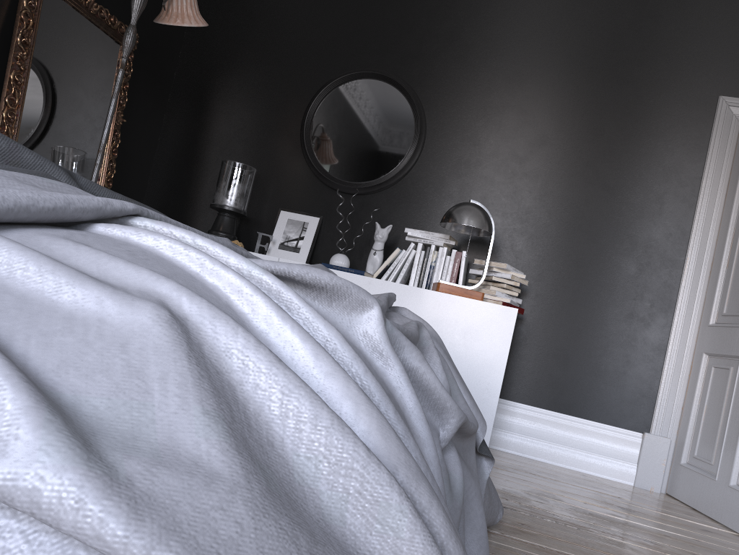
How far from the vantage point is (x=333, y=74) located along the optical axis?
15.4 feet

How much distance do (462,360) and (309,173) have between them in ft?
6.18

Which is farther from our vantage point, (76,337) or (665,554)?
(665,554)

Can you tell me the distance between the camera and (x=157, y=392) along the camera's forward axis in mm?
553

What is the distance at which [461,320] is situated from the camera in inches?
145

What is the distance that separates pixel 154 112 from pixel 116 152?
649 millimetres

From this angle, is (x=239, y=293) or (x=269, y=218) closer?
(x=239, y=293)

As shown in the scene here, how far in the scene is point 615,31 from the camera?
4.29 metres

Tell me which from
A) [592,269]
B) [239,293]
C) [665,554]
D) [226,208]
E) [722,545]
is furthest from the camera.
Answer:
[226,208]

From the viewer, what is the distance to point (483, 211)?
3.75 meters

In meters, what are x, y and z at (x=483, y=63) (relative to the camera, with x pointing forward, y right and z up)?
(4.46, 0.80, 1.58)

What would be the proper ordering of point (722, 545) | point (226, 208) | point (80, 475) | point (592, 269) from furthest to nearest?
point (226, 208) → point (592, 269) → point (722, 545) → point (80, 475)

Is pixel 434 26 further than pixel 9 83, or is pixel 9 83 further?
pixel 434 26

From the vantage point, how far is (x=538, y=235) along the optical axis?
4270 mm

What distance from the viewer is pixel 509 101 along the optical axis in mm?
4398

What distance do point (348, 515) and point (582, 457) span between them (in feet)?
12.3

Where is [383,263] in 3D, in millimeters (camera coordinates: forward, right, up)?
(4100, 90, 172)

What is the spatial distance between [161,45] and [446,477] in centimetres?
434

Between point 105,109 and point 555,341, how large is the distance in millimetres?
3320

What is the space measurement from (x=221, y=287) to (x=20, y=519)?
0.40 metres

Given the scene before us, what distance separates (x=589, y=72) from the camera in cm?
430

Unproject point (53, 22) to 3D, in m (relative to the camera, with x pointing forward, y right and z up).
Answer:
(3.68, -1.82, 1.54)

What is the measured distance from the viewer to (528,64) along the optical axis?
4.39m
